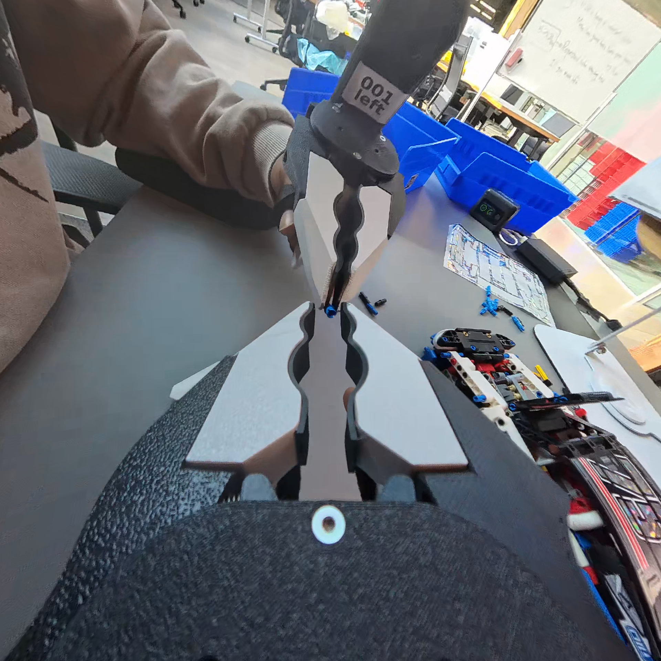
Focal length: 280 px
Question: Depth reading at the surface at (481, 276)? Tell me briefly.
Answer: Close to 17.5 inches.

Question: Depth reading at the pin at (329, 311)? Tell me briefly.
Answer: Close to 6.0 inches.

Question: Depth reading at the printed sheet at (497, 272)? Tell me briefly.
Answer: Close to 18.8 inches.

Question: Depth reading at the surface at (306, 134)? Tell me briefly.
Answer: Close to 7.1 inches.

Question: Depth reading at the surface at (562, 89)? Tell me briefly.
Answer: Close to 87.2 inches.

Question: Depth reading at the surface at (415, 204)? Tell me briefly.
Answer: Close to 20.7 inches.

